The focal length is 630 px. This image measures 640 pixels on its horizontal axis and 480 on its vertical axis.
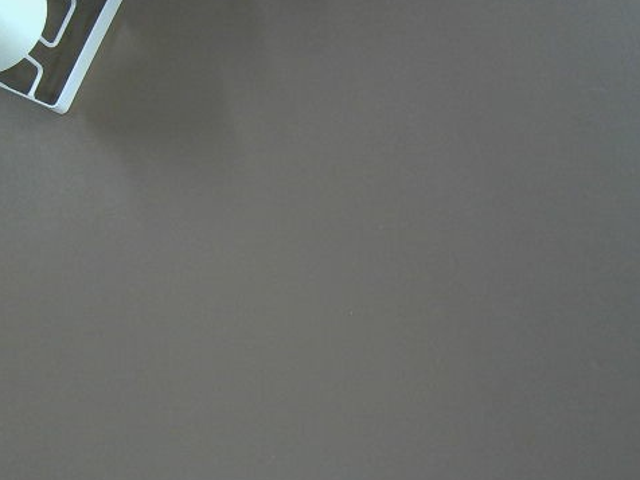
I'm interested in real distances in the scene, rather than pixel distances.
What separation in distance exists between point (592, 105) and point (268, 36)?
0.24 m

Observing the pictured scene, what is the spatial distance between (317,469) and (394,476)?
0.175 ft

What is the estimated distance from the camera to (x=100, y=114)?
503 mm

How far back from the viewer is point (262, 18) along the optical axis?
49.4cm

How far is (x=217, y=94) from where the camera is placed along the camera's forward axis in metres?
0.49

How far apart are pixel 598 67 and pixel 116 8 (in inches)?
14.62

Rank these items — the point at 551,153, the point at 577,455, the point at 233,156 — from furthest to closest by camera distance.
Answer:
the point at 233,156, the point at 551,153, the point at 577,455

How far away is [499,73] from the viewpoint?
1.493 feet

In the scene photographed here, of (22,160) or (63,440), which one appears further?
(22,160)

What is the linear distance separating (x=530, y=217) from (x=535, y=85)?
0.10m

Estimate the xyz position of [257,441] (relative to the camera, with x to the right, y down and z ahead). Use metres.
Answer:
(-0.044, 0.143, 0.439)

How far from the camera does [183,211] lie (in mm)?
478

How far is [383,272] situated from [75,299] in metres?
0.23

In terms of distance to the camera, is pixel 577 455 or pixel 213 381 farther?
pixel 213 381

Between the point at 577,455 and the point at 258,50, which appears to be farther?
the point at 258,50

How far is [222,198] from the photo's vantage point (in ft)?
1.56

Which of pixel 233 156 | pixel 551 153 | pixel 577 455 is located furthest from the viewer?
pixel 233 156

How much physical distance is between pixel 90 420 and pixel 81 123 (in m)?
0.23

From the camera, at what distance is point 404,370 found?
43.0cm

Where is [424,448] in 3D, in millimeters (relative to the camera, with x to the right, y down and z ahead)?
(71, 143, 419)

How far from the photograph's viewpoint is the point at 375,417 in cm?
42.8

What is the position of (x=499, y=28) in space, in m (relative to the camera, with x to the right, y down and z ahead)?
(0.131, -0.153, 0.461)

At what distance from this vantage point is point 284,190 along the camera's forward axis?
1.533ft
